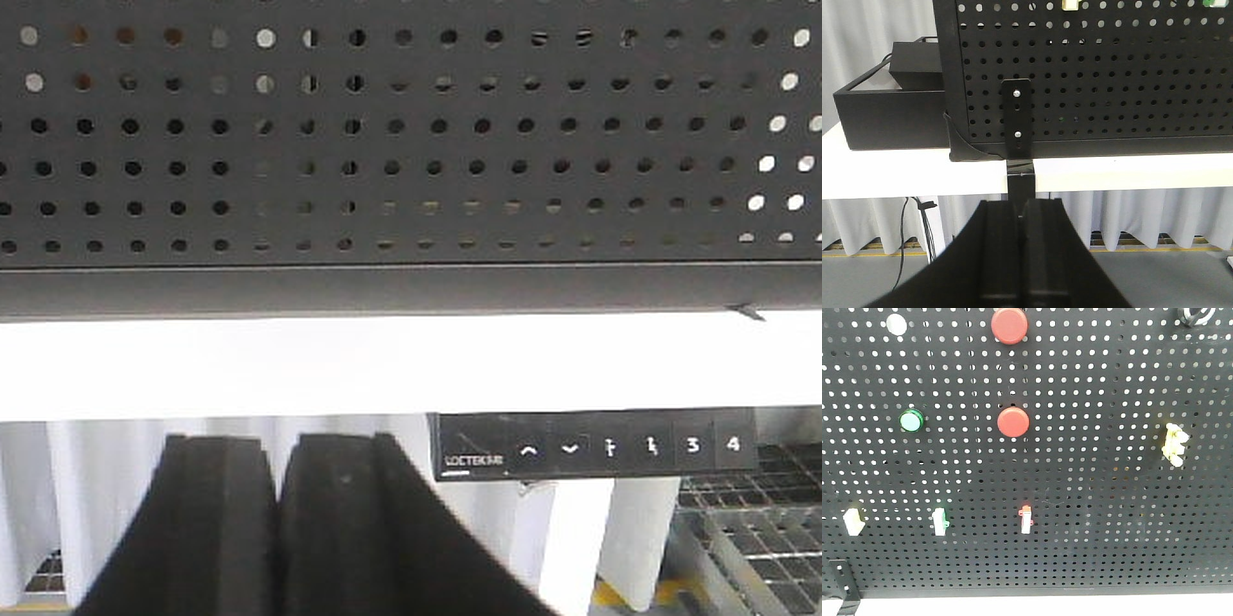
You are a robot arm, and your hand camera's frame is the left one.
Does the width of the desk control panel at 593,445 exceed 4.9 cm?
no
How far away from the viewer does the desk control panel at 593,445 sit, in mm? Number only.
364
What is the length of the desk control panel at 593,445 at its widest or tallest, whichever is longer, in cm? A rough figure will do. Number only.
14
